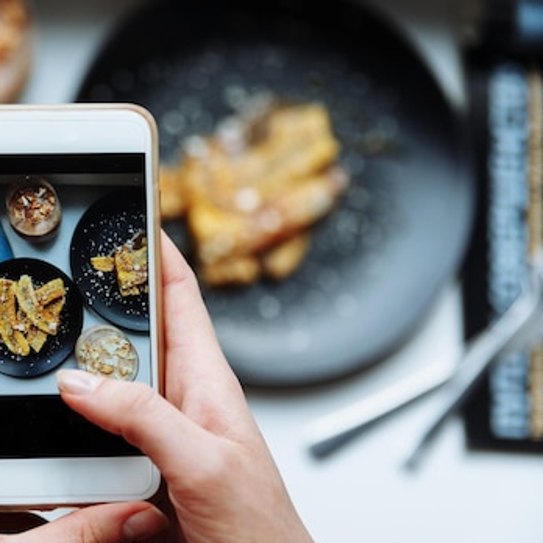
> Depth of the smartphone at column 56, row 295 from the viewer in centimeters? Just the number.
61.5
